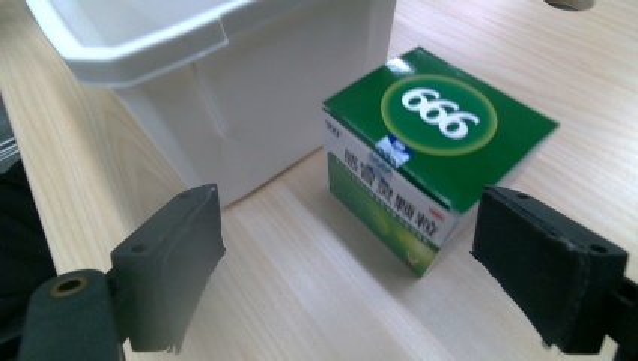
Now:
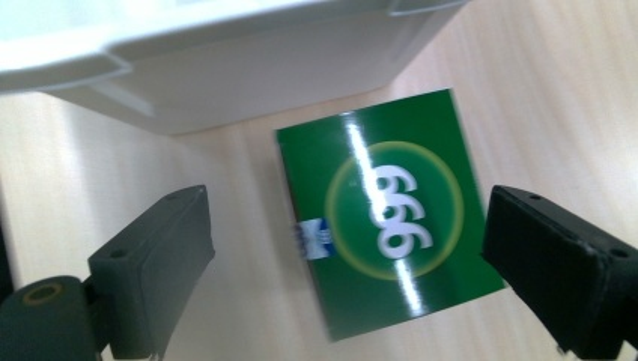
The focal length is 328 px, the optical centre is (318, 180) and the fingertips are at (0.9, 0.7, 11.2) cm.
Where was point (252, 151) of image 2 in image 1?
[298, 194]
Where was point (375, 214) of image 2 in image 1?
[425, 118]
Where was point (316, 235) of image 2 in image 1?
[392, 146]
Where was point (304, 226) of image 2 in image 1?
[379, 146]
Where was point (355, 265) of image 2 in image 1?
[433, 152]
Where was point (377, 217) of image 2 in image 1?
[428, 119]
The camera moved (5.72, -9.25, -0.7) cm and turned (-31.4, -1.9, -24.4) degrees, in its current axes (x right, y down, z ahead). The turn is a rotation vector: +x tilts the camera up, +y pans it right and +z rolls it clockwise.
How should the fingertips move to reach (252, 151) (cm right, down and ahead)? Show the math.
Match in image 1: (298, 194)
Lens distortion: small
Corrected for the turn = (298, 194) rotated by (31.4, 1.9, 24.4) degrees = (345, -4)
Disparity in y = -4 - 151 = -155 px
Pixels from centre = -4 - 180 = -184 px
Depth = (focal length * move down - pixels from centre * move ahead) / disparity = (328 * (-9.25) - (-184) * (-0.7)) / (-155) = (-3034 - 128.8) / (-155) = -3162.8 / (-155) = 20.4 cm
Right of the camera = (x - centre x) * depth / focal length = (252 - 318) * 20.4 / 328 = -4.1 cm
Down from the camera = (y - centre y) * depth / focal length = (151 - 180) * 20.4 / 328 = -1.8 cm
Offset = (right, down, depth) - fingertips = (-4.1, -1.8, 20.4) - (0.9, 0.7, 11.2) = (-5.0, -2.5, 9.2) cm
Between the fingers? no
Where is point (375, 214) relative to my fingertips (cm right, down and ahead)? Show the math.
Match in image 1: (425, 118)
Lens distortion: small
Corrected for the turn = (425, 118) rotated by (31.4, 1.9, 24.4) degrees = (532, -34)
Disparity in y = -34 - 214 = -248 px
Pixels from centre = -34 - 180 = -214 px
Depth = (focal length * move down - pixels from centre * move ahead) / disparity = (328 * (-9.25) - (-214) * (-0.7)) / (-248) = (-3034 - 149.8) / (-248) = -3183.8 / (-248) = 12.8 cm
Right of the camera = (x - centre x) * depth / focal length = (375 - 318) * 12.8 / 328 = 2.2 cm
Down from the camera = (y - centre y) * depth / focal length = (214 - 180) * 12.8 / 328 = 1.3 cm
Offset = (right, down, depth) - fingertips = (2.2, 1.3, 12.8) - (0.9, 0.7, 11.2) = (1.3, 0.6, 1.6) cm
Between the fingers? maybe
